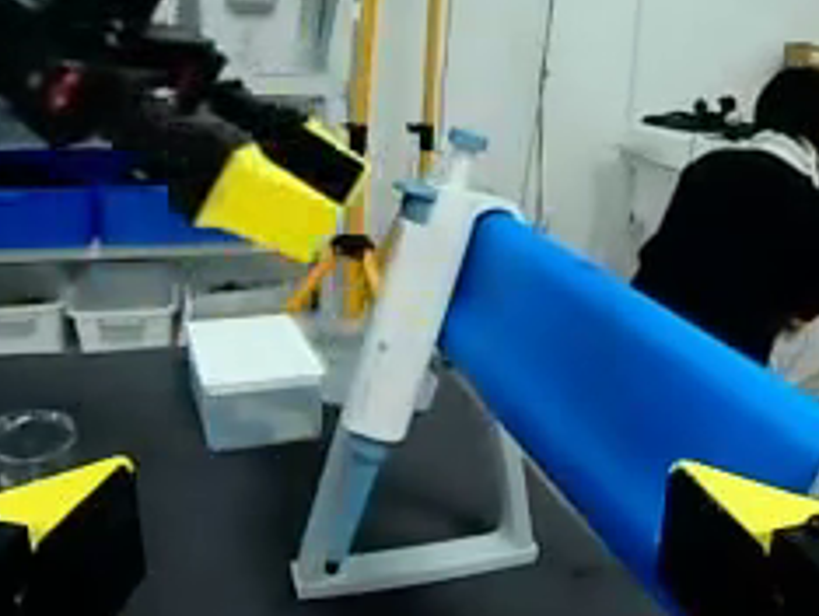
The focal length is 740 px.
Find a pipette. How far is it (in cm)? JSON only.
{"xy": [386, 334], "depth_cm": 32.1}
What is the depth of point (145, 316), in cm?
193.6
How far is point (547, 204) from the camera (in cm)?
281.7
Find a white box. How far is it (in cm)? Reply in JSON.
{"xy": [257, 379], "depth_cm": 58.1}
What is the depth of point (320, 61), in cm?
228.3
